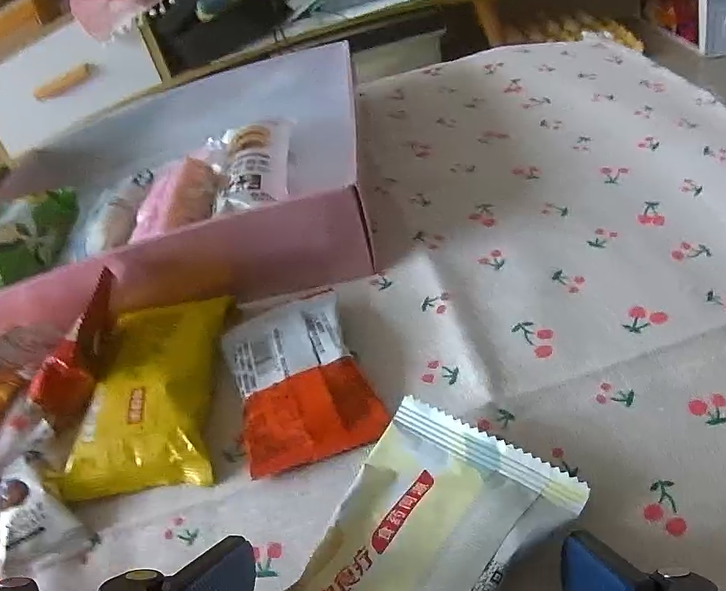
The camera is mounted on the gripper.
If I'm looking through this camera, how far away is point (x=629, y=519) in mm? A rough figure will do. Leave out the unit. 143
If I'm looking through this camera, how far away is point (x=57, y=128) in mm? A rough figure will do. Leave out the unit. 1016
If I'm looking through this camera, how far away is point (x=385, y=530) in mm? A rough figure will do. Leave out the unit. 129
